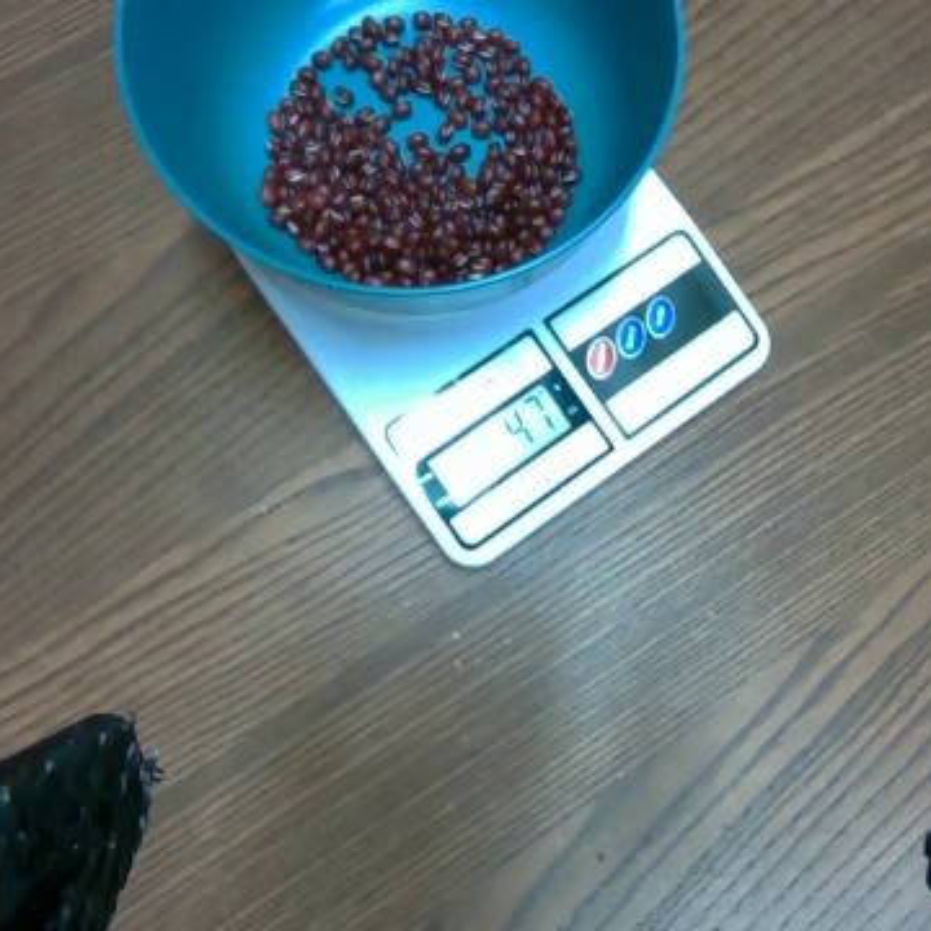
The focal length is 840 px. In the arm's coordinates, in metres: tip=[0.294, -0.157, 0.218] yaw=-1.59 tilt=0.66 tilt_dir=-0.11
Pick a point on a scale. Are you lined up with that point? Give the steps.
Scale: at (696, 350)
Going straight down, the gripper lands at: (512, 677)
Offset right in the picture: about 0.069 m
Offset up in the picture: about 0.124 m
Picture right, in the arm's axes = (cos(yaw), sin(yaw)) = (cos(-1.59), sin(-1.59)) = (-0.019, -1.000)
Picture up, in the arm's axes = (-sin(yaw), cos(yaw)) = (1.000, -0.019)
Move = offset right * picture right + offset up * picture up = 0.069 * (-0.019, -1.000) + 0.124 * (1.000, -0.019) = (0.123, -0.071) m
Target = tip + move = (0.294, -0.157) + (0.123, -0.071) = (0.417, -0.228) m
Length of the move = sqrt(0.123^2 + (-0.071)^2) = 0.142 m
Lined up (within 0.02 m)? 0.142 >= 0.02, so no
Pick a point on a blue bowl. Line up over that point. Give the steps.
Blue bowl: at (182, 104)
Going straight down, the gripper lands at: (512, 677)
Offset right in the picture: about -0.107 m
Offset up in the picture: about 0.177 m
Picture right, in the arm's axes = (cos(yaw), sin(yaw)) = (cos(-1.59), sin(-1.59)) = (-0.019, -1.000)
Picture up, in the arm's axes = (-sin(yaw), cos(yaw)) = (1.000, -0.019)
Move = offset right * picture right + offset up * picture up = -0.107 * (-0.019, -1.000) + 0.177 * (1.000, -0.019) = (0.179, 0.104) m
Target = tip + move = (0.294, -0.157) + (0.179, 0.104) = (0.473, -0.053) m
Length of the move = sqrt(0.179^2 + 0.104^2) = 0.207 m
Lined up before moving (within 0.02 m)? 0.207 >= 0.02, so no
